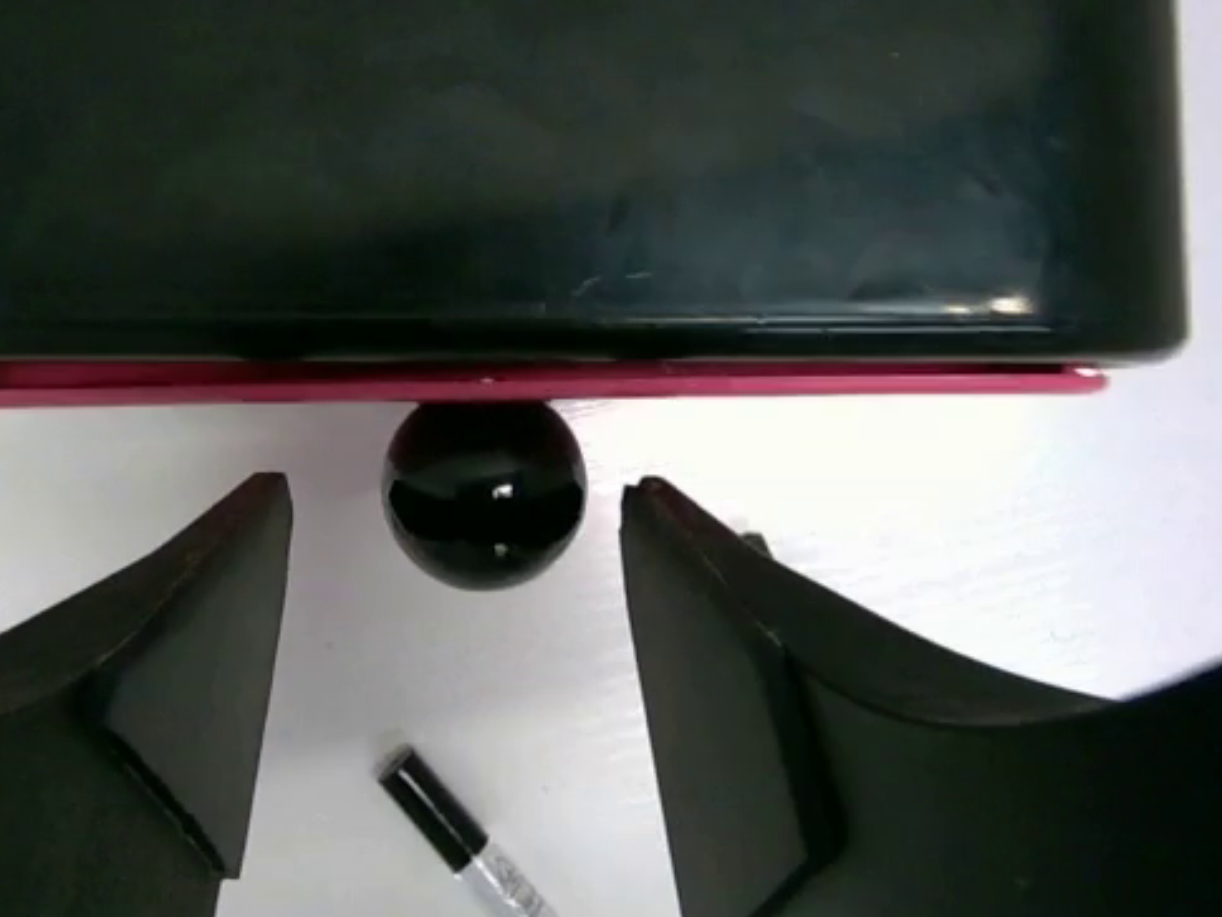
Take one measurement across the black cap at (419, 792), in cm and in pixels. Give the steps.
True span ≈ 3.7 cm
Endpoints: (389, 757), (474, 857)
Span in pixels = √((474 − 389)² + (857 − 757)²) = 131 px
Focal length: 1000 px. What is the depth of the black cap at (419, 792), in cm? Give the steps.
Depth = focal length × true span / span in pixels = 1000 × 3.7 / 131 = 28.2 cm
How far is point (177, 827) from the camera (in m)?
0.090
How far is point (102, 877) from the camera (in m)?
0.072
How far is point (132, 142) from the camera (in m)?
0.117
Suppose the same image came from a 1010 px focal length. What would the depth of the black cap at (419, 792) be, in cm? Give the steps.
Depth = focal length × true span / span in pixels = 1010 × 3.7 / 131 = 28.5 cm
